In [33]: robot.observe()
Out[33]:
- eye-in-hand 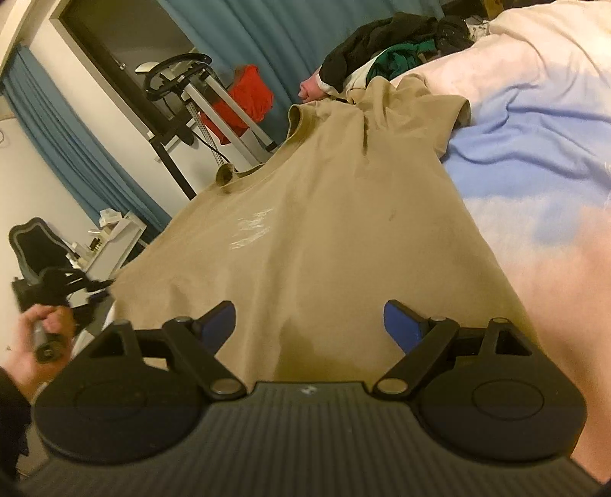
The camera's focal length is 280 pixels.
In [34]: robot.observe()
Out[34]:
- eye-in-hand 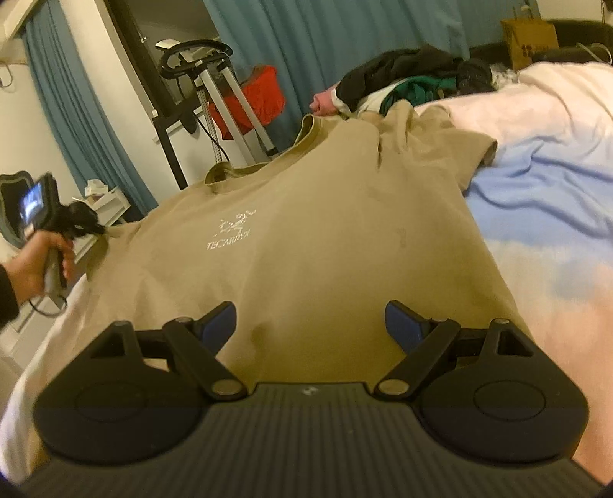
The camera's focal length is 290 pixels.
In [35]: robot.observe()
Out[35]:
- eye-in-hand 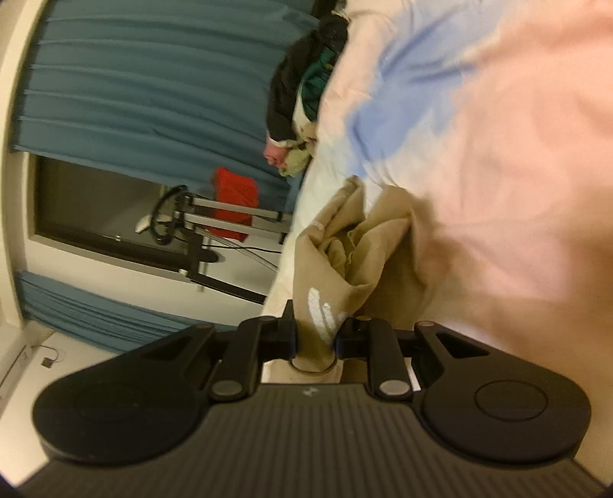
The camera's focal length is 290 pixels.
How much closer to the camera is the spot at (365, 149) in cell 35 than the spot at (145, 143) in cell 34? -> 119.2 centimeters
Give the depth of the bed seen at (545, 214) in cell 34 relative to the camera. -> About 14.9 centimeters
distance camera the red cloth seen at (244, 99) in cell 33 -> About 99.2 centimeters
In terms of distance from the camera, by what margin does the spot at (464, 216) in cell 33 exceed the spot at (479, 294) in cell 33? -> About 3.2 centimeters
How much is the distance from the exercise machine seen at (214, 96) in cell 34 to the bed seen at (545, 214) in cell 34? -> About 93.4 centimeters
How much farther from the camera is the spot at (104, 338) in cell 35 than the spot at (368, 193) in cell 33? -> 154.5 centimeters
